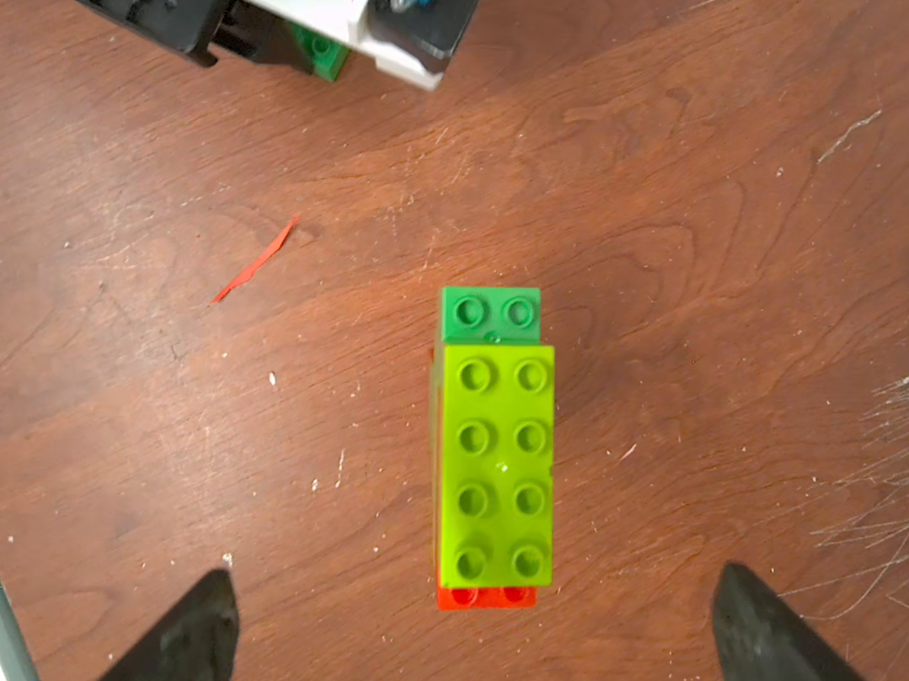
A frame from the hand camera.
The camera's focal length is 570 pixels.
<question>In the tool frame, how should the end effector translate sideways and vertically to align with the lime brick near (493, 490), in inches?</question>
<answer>right: 0.1, down: 1.3</answer>
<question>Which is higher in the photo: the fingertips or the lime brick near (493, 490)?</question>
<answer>the lime brick near (493, 490)</answer>
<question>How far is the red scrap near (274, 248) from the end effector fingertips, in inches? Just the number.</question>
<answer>9.5</answer>
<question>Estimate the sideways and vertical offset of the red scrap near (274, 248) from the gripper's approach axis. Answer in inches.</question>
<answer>left: 4.4, down: 1.3</answer>
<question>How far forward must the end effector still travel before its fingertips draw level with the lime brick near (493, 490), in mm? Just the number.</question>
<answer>55</answer>
